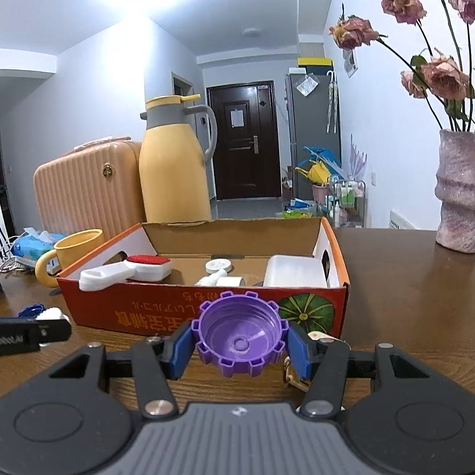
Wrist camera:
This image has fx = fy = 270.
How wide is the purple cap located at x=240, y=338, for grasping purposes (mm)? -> The real width of the purple cap located at x=240, y=338 is roughly 46 millimeters.
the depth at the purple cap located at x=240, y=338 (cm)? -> In camera coordinates, the purple cap located at x=240, y=338 has a depth of 14.4 centimeters.
